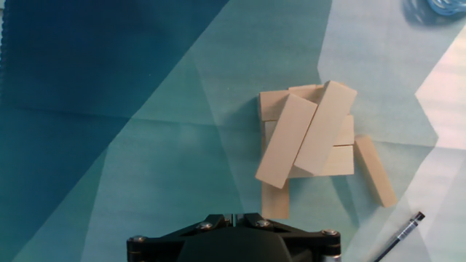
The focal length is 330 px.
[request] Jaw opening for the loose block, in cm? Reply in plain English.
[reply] Measured across, the loose block comes to 2.0 cm.
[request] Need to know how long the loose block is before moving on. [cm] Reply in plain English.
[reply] In the real world, the longest dimension of the loose block is about 7.9 cm.
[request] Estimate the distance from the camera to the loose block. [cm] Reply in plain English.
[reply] Looking through the camera, the loose block is about 33.5 cm away.
